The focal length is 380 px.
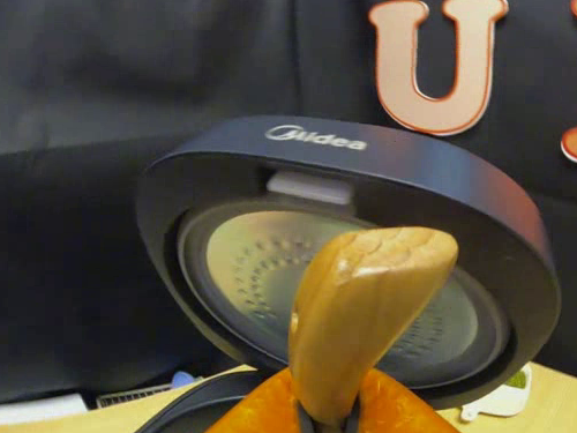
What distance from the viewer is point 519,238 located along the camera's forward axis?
94 millimetres

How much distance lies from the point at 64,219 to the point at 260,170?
35.82 inches

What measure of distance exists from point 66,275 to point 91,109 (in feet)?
1.630

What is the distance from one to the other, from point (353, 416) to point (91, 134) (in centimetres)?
91.4

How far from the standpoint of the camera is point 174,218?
0.167 meters

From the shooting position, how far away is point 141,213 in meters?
0.174

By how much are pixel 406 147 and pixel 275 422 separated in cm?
10.6

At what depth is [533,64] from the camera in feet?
1.444

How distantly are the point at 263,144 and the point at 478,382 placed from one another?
171 millimetres

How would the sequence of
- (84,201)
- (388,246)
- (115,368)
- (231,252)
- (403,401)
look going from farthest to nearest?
1. (115,368)
2. (84,201)
3. (231,252)
4. (403,401)
5. (388,246)

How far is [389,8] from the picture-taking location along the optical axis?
623 mm

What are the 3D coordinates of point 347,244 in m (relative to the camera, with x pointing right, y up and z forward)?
(0.014, -0.007, 0.084)

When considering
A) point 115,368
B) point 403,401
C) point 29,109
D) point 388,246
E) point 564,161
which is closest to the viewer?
point 388,246

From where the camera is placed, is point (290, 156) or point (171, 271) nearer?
point (290, 156)

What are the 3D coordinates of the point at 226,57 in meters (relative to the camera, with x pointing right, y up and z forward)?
(-0.161, 0.442, 0.830)

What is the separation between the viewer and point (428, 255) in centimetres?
8.0

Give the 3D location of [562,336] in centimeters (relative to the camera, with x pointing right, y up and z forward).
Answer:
(46.6, -24.9, 48.3)

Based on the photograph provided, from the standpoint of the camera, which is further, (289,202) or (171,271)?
(171,271)

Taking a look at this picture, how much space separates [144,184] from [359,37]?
2.406ft

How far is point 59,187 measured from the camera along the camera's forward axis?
79.6cm

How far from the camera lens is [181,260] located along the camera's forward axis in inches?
8.08

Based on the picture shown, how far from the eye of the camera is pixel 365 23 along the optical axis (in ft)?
2.255

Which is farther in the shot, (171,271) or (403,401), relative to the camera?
(171,271)
